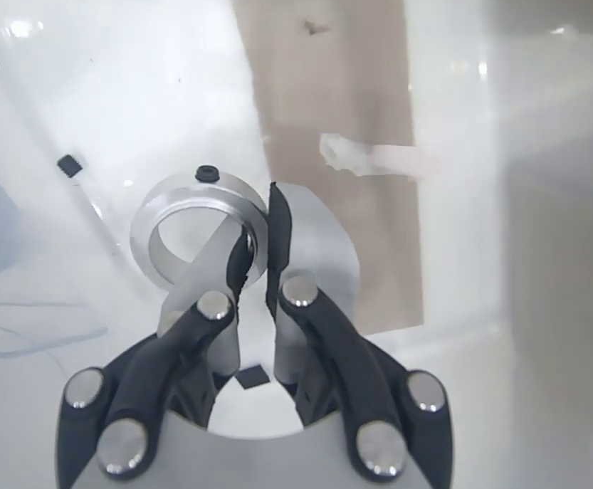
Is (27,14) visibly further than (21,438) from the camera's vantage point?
No

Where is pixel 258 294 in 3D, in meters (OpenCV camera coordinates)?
(-0.019, 0.024, 0.168)

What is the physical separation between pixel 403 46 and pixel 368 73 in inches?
0.58

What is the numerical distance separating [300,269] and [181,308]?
1.34 inches

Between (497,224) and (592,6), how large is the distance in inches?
3.46

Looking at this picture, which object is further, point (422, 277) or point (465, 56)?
point (422, 277)

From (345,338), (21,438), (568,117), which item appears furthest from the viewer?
(21,438)

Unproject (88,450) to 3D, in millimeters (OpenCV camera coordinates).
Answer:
(-38, 38, 60)

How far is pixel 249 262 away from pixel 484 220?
10.7 cm

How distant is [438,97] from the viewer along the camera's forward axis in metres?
0.129

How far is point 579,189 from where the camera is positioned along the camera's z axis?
0.510 ft

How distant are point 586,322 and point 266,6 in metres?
0.187

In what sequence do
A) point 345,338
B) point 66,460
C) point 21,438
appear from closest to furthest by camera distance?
point 66,460 < point 345,338 < point 21,438

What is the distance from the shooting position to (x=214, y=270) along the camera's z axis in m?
0.098

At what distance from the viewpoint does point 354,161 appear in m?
0.138

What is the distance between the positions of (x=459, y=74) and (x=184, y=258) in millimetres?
133

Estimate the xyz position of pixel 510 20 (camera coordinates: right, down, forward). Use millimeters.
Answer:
(75, -78, 117)

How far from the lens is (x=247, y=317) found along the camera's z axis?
6.87 inches

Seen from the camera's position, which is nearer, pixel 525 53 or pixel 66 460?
pixel 66 460

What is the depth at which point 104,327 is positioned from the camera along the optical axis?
172 mm

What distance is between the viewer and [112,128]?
122 mm

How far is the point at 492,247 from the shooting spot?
16.5 centimetres

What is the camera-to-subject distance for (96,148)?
0.125 metres
